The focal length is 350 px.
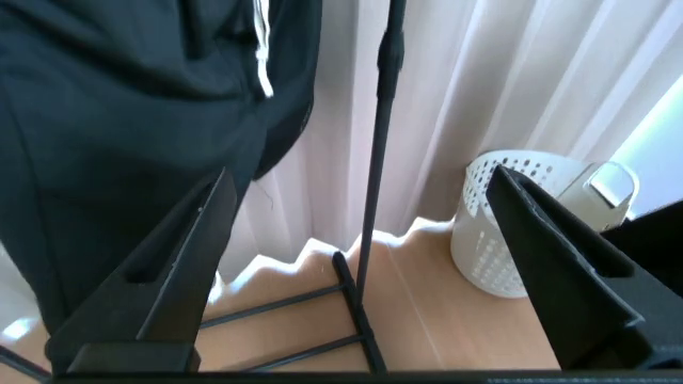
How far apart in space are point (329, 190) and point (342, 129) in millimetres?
221

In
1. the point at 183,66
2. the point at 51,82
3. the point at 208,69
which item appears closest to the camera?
the point at 51,82

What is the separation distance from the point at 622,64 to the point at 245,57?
996mm

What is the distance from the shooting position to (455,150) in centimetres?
102.3

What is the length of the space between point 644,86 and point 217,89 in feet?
3.928

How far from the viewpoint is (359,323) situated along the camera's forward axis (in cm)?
101.2

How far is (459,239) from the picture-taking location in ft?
3.618

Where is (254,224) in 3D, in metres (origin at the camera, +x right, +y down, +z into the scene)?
(-0.235, 0.096, 0.983)

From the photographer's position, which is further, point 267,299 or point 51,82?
point 267,299

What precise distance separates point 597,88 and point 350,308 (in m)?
0.933

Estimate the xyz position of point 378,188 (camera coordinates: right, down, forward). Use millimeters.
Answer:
(73, -4, 649)

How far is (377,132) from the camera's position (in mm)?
557

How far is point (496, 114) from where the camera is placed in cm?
92.5

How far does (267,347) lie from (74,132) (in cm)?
87.9

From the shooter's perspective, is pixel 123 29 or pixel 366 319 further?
pixel 366 319

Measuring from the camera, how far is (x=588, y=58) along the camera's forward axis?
2.839 ft

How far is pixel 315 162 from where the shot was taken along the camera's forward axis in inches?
35.37

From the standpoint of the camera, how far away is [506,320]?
105.7 centimetres

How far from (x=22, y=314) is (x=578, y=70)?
1.652 meters

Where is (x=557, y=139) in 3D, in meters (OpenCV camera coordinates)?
(0.688, -0.160, 1.094)

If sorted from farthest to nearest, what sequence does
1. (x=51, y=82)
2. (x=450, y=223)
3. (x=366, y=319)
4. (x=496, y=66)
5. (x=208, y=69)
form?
1. (x=450, y=223)
2. (x=366, y=319)
3. (x=496, y=66)
4. (x=208, y=69)
5. (x=51, y=82)

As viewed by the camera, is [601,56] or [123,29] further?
[601,56]

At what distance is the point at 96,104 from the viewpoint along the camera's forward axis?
0.846 ft
